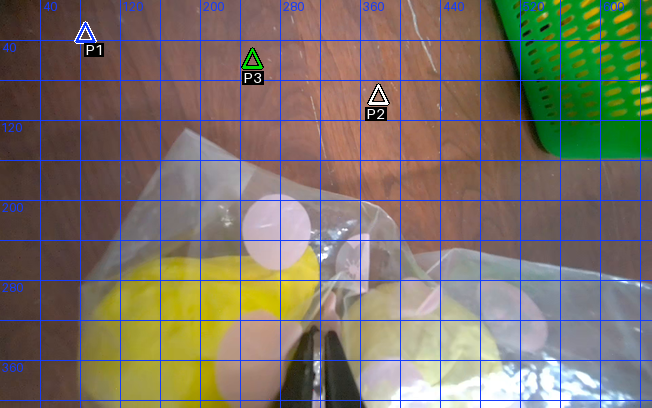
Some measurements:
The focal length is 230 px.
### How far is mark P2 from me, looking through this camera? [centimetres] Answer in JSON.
{"value_cm": 15.4}

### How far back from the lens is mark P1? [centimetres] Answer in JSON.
{"value_cm": 10.3}

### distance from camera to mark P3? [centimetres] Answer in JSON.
{"value_cm": 12.7}

